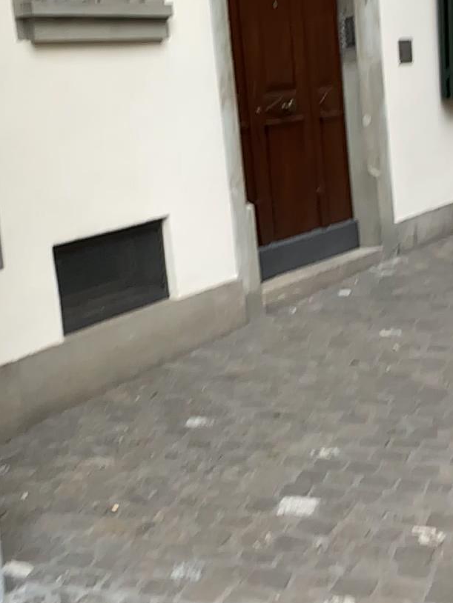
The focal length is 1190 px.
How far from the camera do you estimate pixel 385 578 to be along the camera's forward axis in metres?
2.98

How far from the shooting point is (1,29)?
412 cm

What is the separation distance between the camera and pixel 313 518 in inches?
133

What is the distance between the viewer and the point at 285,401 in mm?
4456

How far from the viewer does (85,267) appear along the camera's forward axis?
477cm

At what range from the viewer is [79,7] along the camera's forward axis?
458cm

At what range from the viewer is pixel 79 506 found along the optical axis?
11.8 feet
